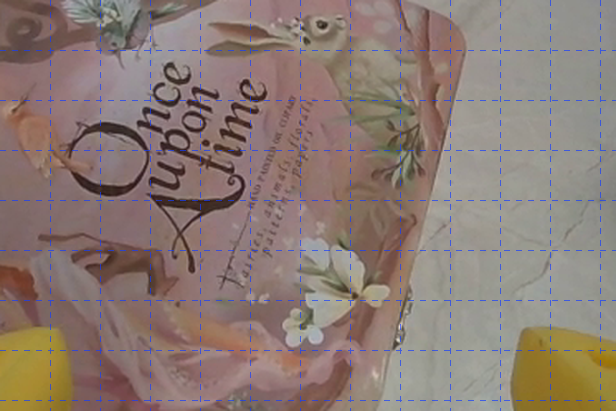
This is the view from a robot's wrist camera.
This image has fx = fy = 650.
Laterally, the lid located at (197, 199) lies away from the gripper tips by thirty millimetres to the left.
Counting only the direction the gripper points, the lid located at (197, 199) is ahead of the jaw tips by one hundred sixteen millimetres.
